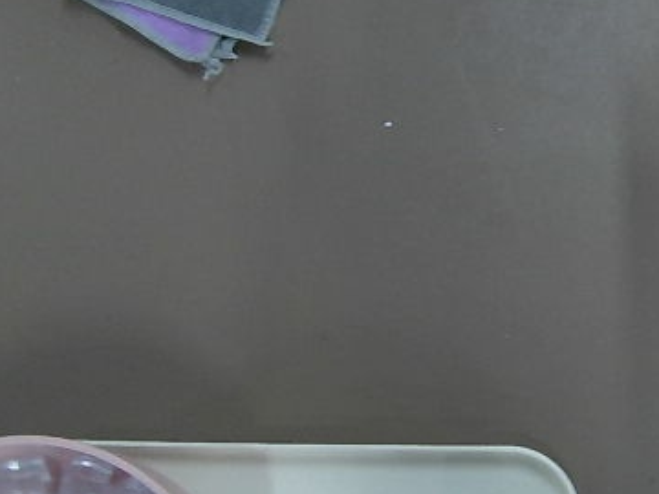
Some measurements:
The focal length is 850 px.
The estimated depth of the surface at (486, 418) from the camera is 436mm.
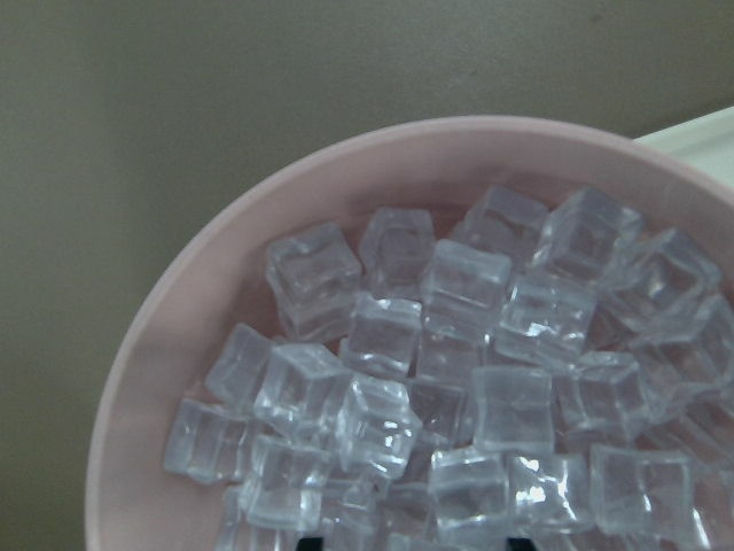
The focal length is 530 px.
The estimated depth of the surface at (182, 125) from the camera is 257mm.
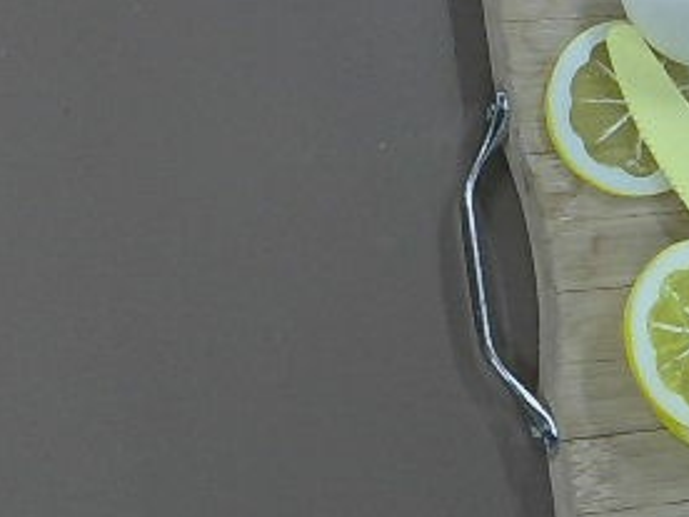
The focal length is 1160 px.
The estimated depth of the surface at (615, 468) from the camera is 365mm.
